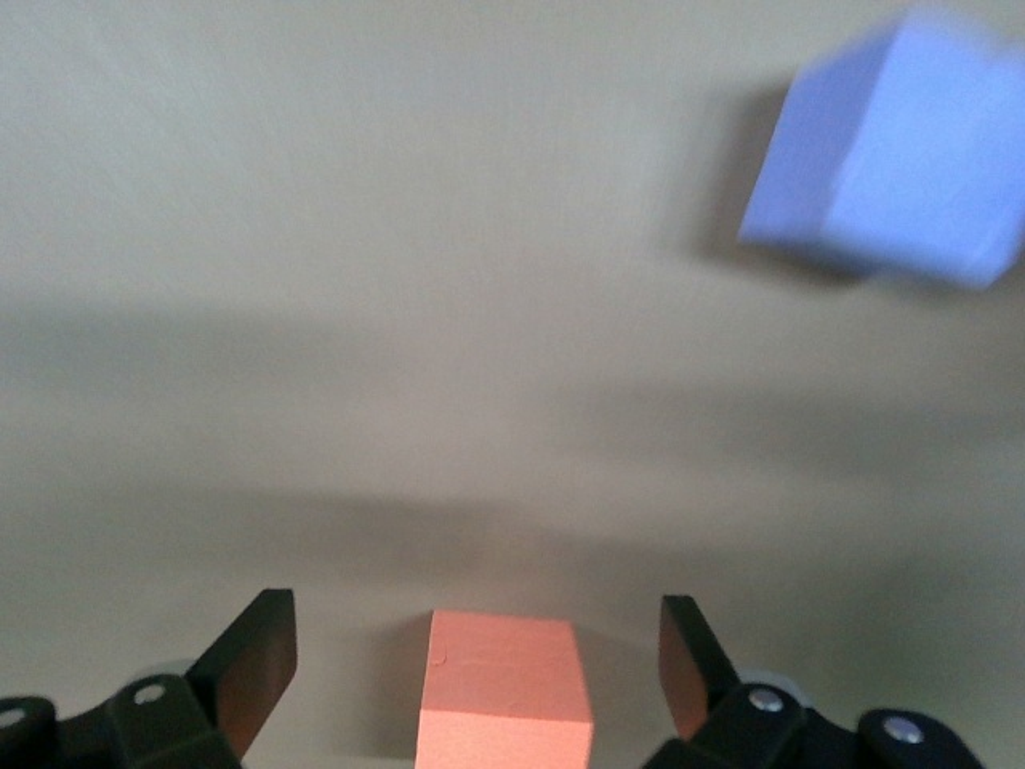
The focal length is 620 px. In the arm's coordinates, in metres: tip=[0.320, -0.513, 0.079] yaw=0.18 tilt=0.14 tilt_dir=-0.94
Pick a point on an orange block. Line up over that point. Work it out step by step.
Orange block: pixel (503, 705)
Spot straight below the gripper: (478, 502)
Error right in the image ≈ 0.007 m
Error up in the image ≈ -0.051 m
Image right, in the arm's axes = (cos(yaw), sin(yaw)) = (cos(0.18), sin(0.18)) = (0.984, 0.179)
Image up, in the arm's axes = (-sin(yaw), cos(yaw)) = (-0.179, 0.984)
Move = error right × image right + error up × image up = 0.007 × (0.984, 0.179) + (-0.051) × (-0.179, 0.984) = (0.016, -0.049) m
Goal = tip + move = (0.320, -0.513) + (0.016, -0.049) = (0.336, -0.562) m
Length of the move = √(0.016² + (-0.049)²) = 0.052 m
Lined up already (within 0.02 m)? 0.052 ≥ 0.02, so no
